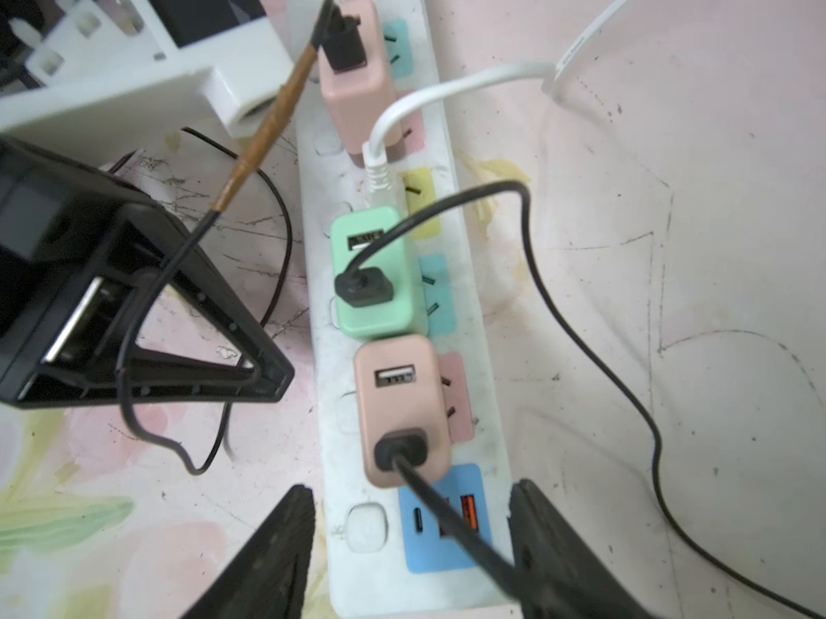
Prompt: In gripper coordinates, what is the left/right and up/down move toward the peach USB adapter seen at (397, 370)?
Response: 0.2 in left, 1.0 in up

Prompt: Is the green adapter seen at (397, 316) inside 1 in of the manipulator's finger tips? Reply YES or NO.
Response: NO

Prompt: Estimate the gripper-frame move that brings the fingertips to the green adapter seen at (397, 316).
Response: 0.2 in left, 1.5 in up, 1.1 in forward

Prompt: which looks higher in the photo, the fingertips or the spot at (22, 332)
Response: the spot at (22, 332)

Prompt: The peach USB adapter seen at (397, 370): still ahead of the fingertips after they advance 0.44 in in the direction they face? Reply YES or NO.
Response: YES

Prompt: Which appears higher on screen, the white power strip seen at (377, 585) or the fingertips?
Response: the fingertips

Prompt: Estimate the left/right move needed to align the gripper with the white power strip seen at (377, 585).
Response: 0.5 in left

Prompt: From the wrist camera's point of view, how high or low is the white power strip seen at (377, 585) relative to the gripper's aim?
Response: 2.5 in down

